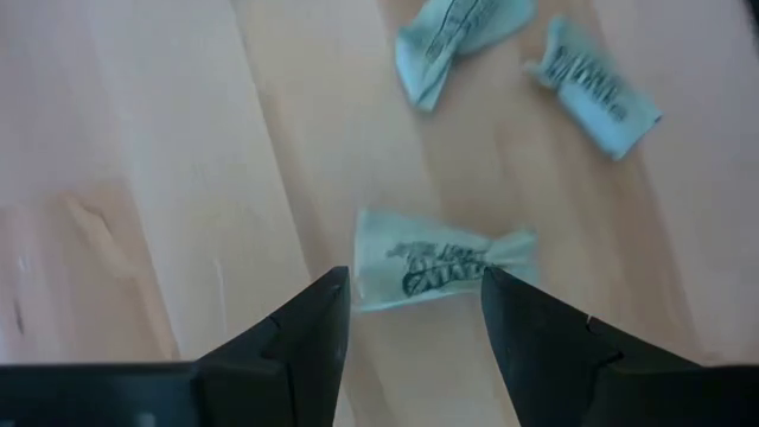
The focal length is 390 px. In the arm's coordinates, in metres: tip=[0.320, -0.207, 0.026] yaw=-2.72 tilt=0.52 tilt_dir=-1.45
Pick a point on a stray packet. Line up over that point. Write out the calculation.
Stray packet: at (422, 260)
Spot straight below the gripper: (414, 284)
Offset right in the picture ≈ 0.002 m
Offset up in the picture ≈ 0.007 m
Picture right, in the arm's axes = (cos(yaw), sin(yaw)) = (cos(-2.72), sin(-2.72)) = (-0.912, -0.409)
Picture up, in the arm's axes = (-sin(yaw), cos(yaw)) = (0.409, -0.912)
Move = offset right × picture right + offset up × picture up = 0.002 × (-0.912, -0.409) + 0.007 × (0.409, -0.912) = (0.001, -0.007) m
Target = tip + move = (0.320, -0.207) + (0.001, -0.007) = (0.321, -0.214) m
Distance to move = √(0.001² + (-0.007)²) = 0.007 m
Lined up before the move (within 0.02 m)? 0.007 < 0.02, so yes
